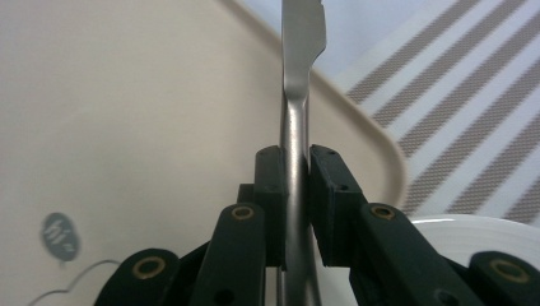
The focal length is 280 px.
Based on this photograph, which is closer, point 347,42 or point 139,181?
point 139,181

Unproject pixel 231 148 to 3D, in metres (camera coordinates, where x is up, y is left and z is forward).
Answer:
(0.003, 0.023, 0.172)

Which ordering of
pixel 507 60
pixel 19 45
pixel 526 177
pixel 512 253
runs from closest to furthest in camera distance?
pixel 512 253, pixel 526 177, pixel 507 60, pixel 19 45

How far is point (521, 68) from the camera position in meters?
0.18

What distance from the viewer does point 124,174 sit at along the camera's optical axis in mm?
170

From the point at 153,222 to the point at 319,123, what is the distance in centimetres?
11.6

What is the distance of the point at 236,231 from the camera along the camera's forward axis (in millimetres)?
65

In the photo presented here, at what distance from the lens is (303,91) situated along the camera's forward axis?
0.10 meters

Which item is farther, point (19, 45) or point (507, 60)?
point (19, 45)

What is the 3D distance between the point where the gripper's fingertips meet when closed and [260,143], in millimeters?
63

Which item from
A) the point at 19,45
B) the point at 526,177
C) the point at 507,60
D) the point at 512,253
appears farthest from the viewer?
the point at 19,45

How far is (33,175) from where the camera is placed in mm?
173

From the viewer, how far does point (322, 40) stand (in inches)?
4.53

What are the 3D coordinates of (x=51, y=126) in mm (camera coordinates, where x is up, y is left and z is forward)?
(18, 146, 184)

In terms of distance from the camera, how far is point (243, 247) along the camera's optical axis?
0.06 m

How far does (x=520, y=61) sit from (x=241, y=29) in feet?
0.63

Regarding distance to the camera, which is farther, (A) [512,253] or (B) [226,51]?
(B) [226,51]

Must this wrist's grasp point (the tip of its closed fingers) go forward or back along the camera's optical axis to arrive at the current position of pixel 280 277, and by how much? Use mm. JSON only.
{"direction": "back", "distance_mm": 26}

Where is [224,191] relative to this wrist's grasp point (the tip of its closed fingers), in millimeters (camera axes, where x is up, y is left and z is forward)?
(-14, 35, 51)

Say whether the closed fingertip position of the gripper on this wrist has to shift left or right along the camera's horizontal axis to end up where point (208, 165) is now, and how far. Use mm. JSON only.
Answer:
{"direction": "left", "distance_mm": 46}

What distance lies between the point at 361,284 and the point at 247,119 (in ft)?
0.42

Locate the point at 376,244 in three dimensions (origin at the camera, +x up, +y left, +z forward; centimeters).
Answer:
(-2.0, -2.4, 6.1)

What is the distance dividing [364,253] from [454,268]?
0.02m

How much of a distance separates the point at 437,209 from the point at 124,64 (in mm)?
225

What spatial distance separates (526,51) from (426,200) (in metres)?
0.13

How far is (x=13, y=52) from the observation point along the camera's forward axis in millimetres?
208

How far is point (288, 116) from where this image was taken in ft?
0.33
